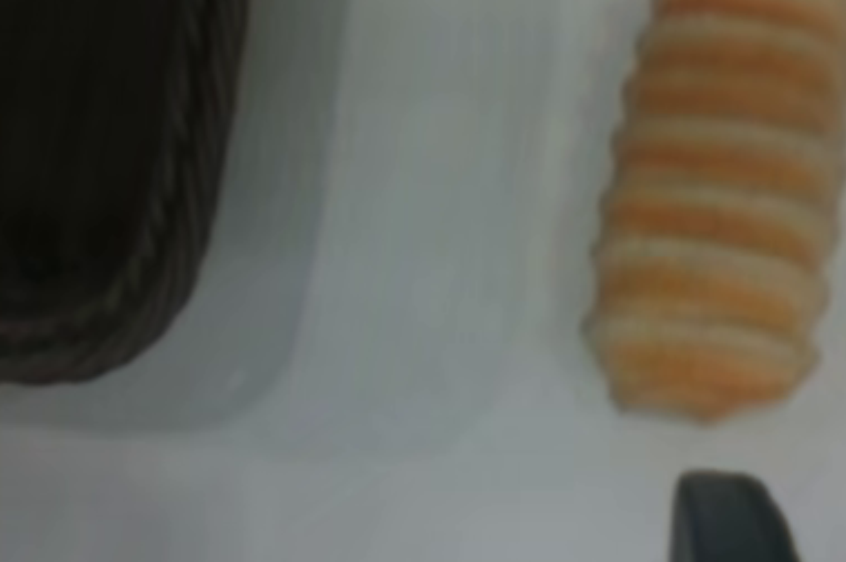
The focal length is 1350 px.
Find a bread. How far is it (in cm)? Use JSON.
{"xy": [731, 141], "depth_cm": 36.0}
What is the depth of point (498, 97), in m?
0.417
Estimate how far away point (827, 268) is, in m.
0.367
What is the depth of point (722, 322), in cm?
34.6
